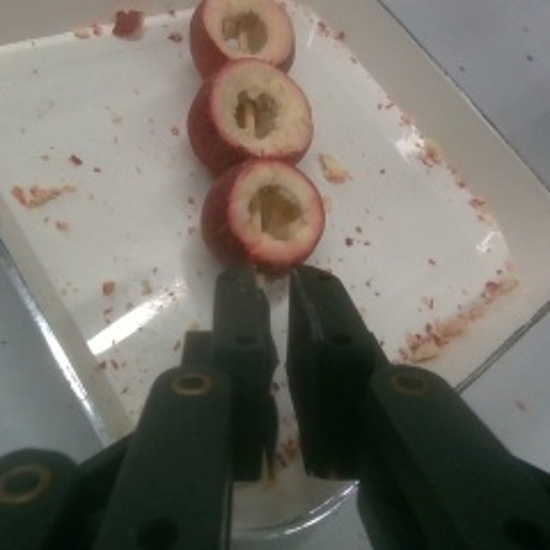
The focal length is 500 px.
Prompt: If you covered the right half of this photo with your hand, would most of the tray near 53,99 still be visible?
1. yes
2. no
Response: 1.

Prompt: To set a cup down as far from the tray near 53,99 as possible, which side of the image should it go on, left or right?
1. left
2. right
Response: 2.

